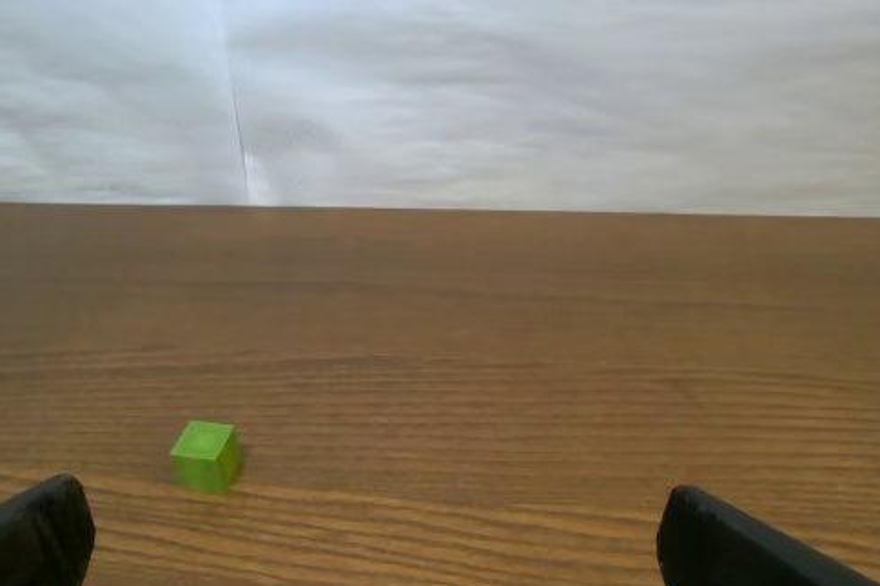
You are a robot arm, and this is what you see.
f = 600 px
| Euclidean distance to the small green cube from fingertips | 23.4 centimeters |
